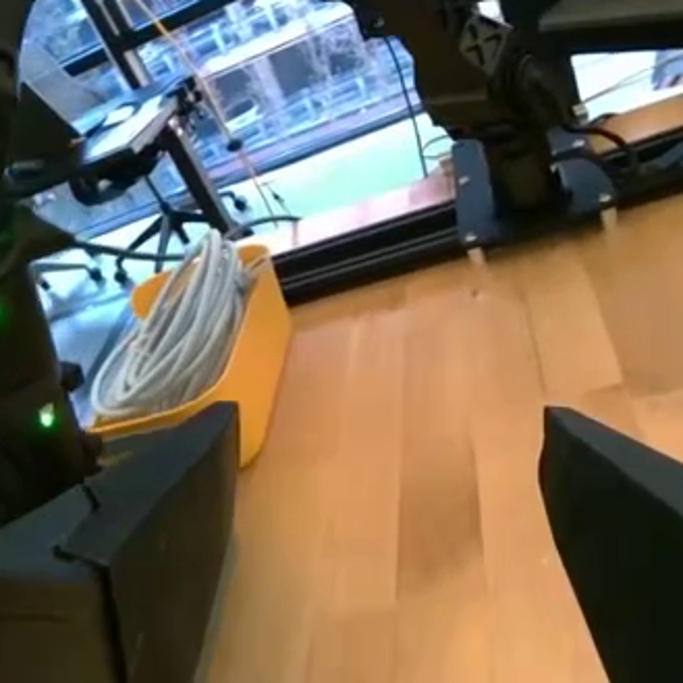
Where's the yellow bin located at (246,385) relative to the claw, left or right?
left
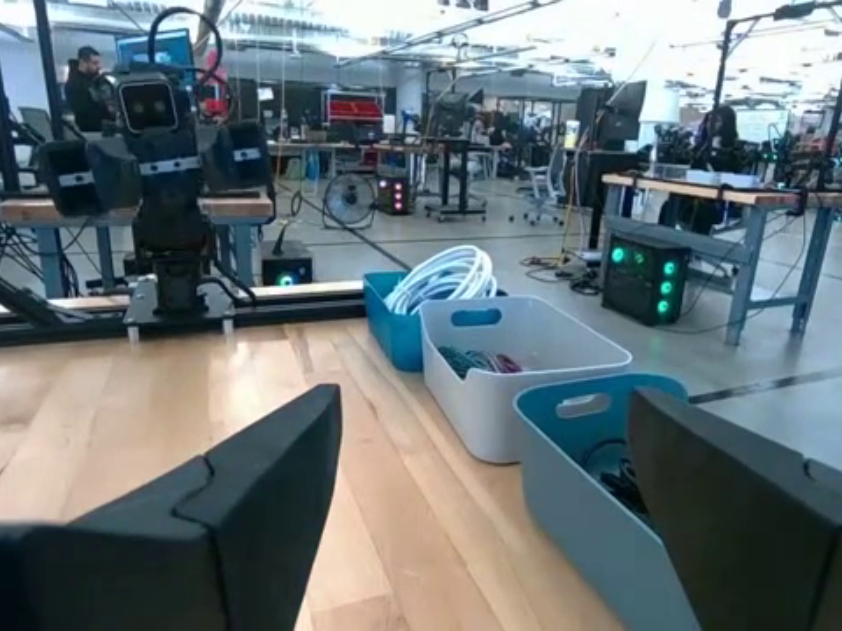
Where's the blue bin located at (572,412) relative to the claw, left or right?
right
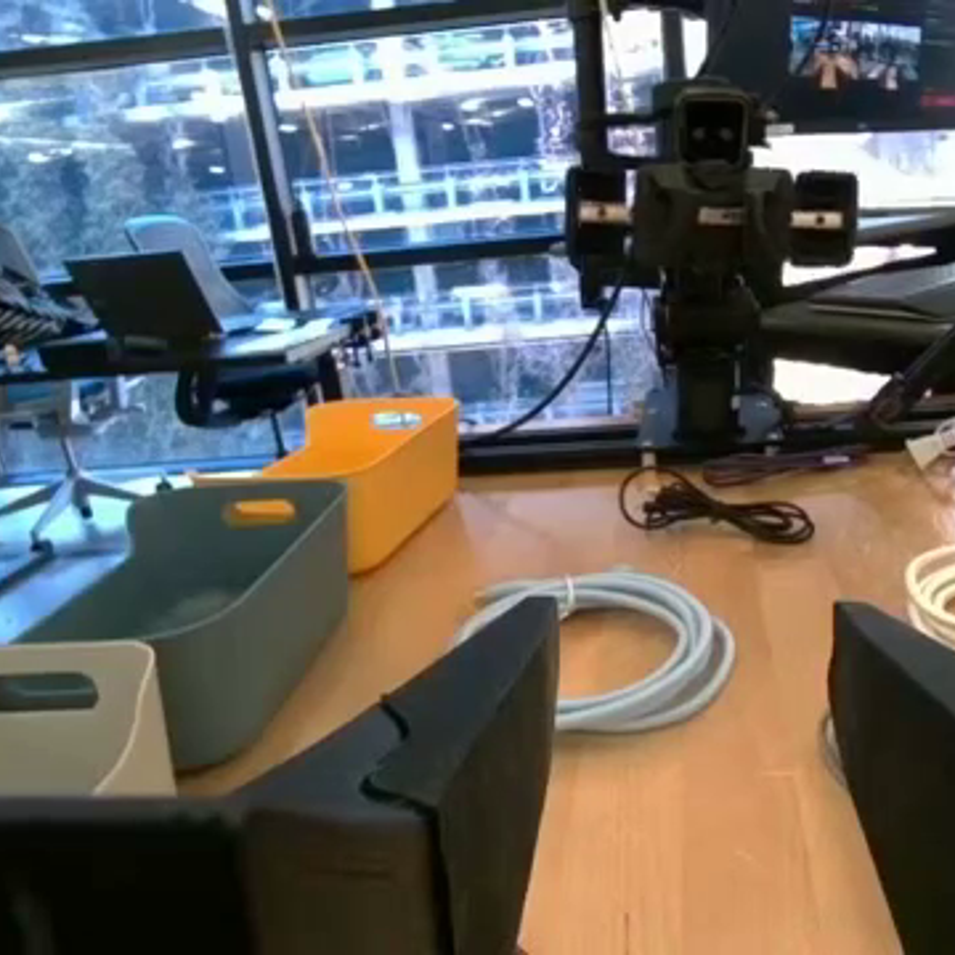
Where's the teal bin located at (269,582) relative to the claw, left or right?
left
